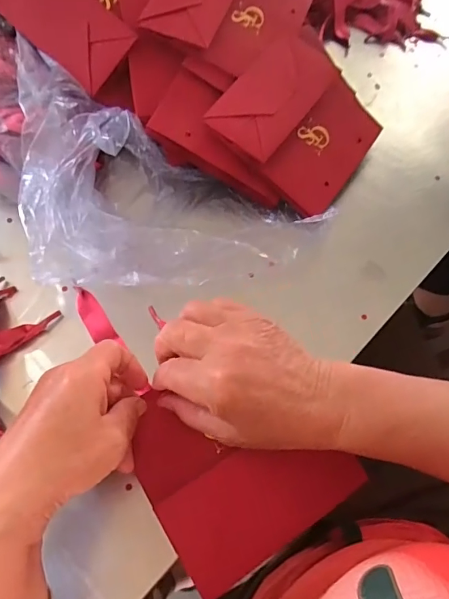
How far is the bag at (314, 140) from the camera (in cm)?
42.6
